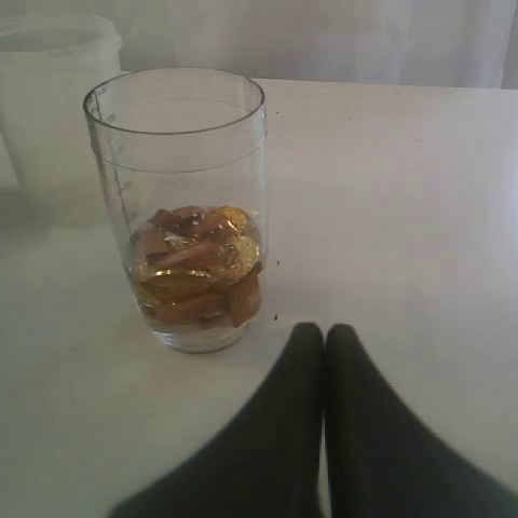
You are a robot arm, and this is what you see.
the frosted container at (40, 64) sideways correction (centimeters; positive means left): +18.2
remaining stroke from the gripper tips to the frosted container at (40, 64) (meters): 0.275
